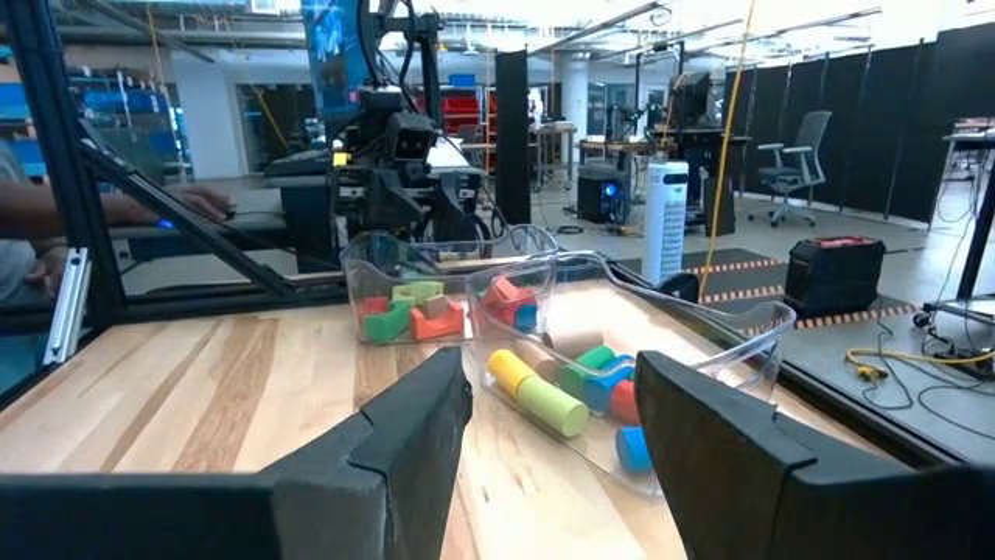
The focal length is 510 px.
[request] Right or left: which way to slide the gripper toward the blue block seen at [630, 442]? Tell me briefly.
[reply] Looks like right.
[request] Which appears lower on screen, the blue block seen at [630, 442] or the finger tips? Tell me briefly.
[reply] In the picture, the blue block seen at [630, 442] appears lower than the finger tips.
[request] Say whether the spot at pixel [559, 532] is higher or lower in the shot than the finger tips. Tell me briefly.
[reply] In the shot, the spot at pixel [559, 532] appears lower than the finger tips.
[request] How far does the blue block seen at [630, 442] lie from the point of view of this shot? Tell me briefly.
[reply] 36.4cm or so.
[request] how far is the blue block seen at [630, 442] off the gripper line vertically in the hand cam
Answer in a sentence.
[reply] Nudge it 18.1cm down.
